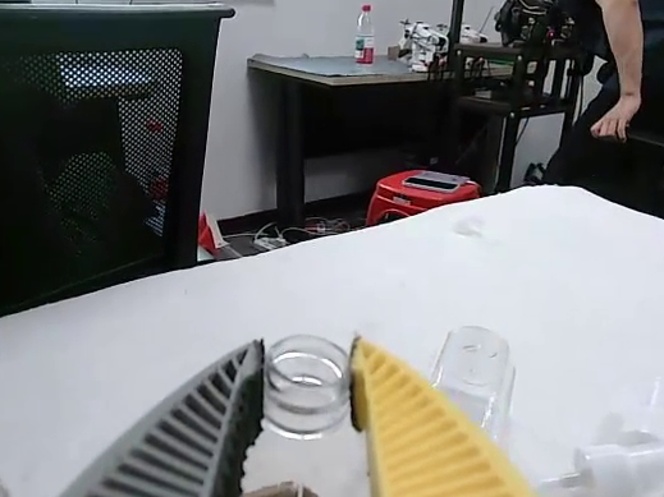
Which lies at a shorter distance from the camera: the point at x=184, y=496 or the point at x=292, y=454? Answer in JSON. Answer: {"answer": "point at x=184, y=496"}
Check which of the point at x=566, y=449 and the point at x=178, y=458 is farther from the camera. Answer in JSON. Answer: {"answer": "point at x=566, y=449"}
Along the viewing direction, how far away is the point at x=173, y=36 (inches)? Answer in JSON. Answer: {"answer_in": 16.2}
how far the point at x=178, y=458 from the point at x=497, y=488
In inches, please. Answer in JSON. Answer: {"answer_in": 1.9}
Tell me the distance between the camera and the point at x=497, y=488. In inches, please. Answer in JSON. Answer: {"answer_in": 3.4}
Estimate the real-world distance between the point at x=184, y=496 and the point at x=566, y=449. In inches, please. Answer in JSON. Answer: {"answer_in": 8.3}
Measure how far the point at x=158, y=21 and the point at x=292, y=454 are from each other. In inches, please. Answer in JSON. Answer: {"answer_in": 12.1}
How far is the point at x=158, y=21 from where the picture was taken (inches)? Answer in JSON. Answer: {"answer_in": 15.6}
